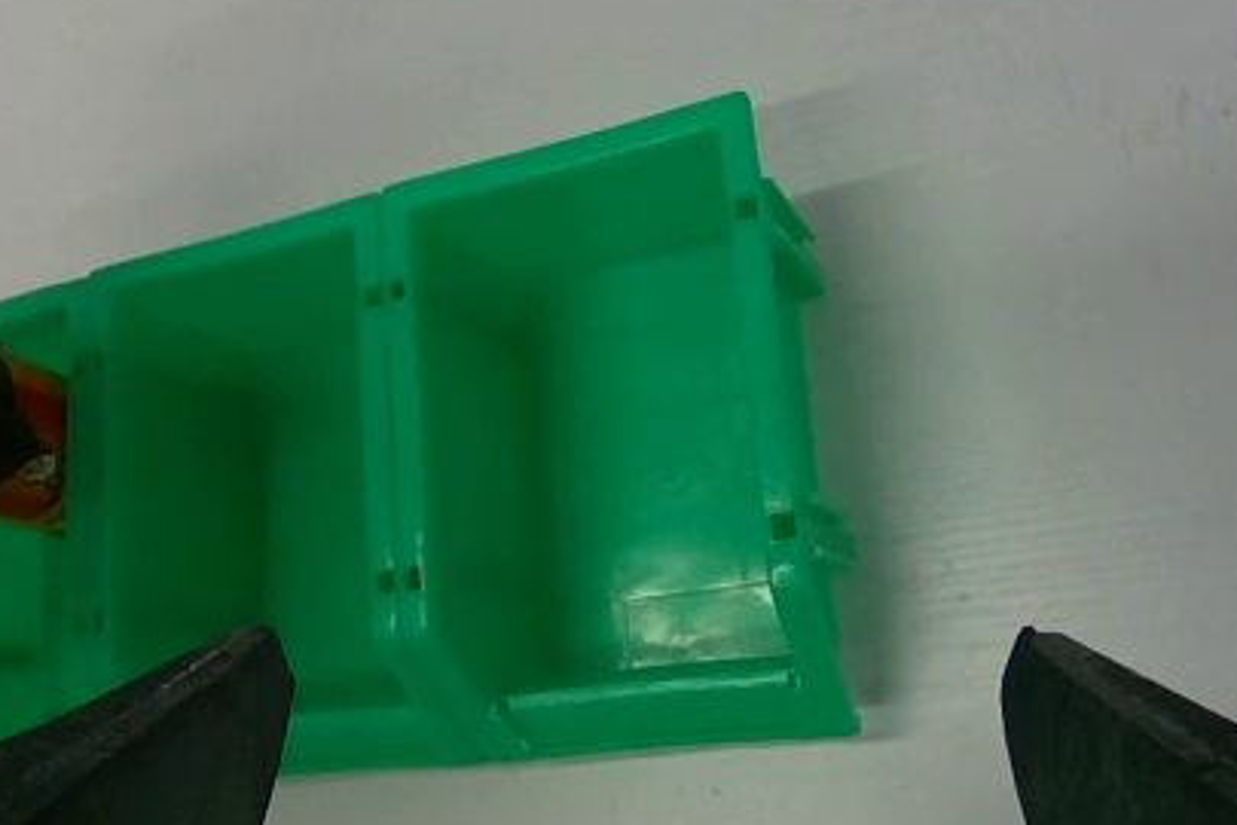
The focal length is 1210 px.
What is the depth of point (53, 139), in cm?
55.0
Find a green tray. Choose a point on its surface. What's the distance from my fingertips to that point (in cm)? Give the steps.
Where the fingertips would meet: pixel (637, 656), depth ≈ 14.9 cm
Green tray: pixel (459, 429), depth ≈ 37.7 cm
Ahead = object depth - fingertip depth = 37.7 - 14.9 = 22.8 cm
Right of the fingertips ≈ -5.5 cm
Down from the fingertips ≈ -3.9 cm
Total distance = √(ahead² + right² + down²) = √(22.8² + (-5.5)² + (-3.9)²) = 23.8 cm
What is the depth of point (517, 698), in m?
0.369
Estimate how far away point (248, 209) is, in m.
0.499
